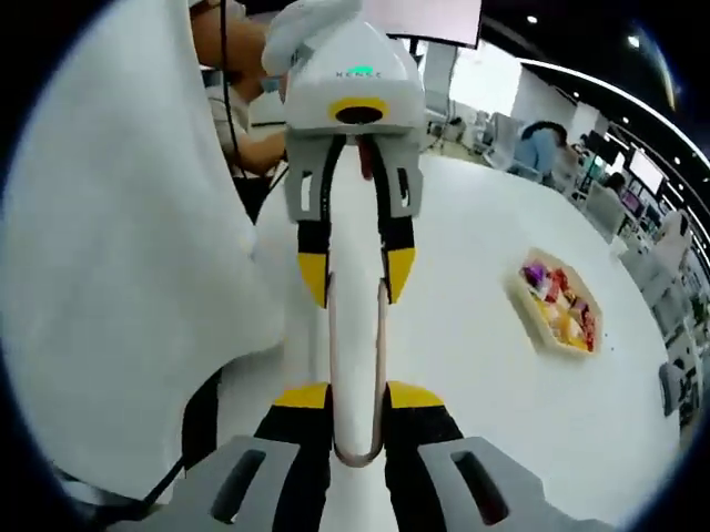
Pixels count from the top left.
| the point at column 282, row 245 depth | 304 millimeters |
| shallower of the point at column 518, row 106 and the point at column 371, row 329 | the point at column 371, row 329 |
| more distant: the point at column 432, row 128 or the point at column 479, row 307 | the point at column 432, row 128 |
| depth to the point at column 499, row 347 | 227 millimeters |
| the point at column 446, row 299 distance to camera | 269 millimeters |
